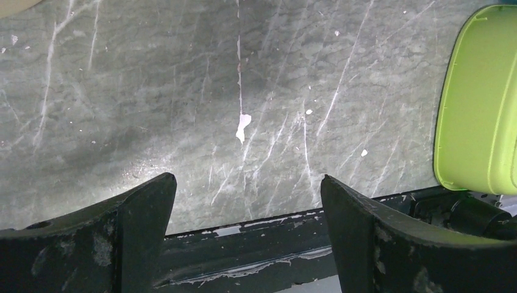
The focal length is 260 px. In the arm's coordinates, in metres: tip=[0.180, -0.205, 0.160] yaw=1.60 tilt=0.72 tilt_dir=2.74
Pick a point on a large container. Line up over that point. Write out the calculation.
Large container: pixel (476, 126)
Spot straight below the gripper: (205, 132)
Offset right in the picture ~ 0.347 m
Offset up in the picture ~ 0.000 m
Picture right, in the arm's axes = (cos(yaw), sin(yaw)) = (cos(1.60), sin(1.60)) = (-0.029, 1.000)
Picture up, in the arm's axes = (-sin(yaw), cos(yaw)) = (-1.000, -0.029)
Move = offset right * picture right + offset up * picture up = 0.347 * (-0.029, 1.000) + 0.000 * (-1.000, -0.029) = (-0.010, 0.347) m
New position = tip + move = (0.180, -0.205) + (-0.010, 0.347) = (0.170, 0.142) m
Distance to move = sqrt((-0.010)**2 + 0.347**2) = 0.347 m
Already lined up (within 0.02 m)? 0.347 >= 0.02, so no
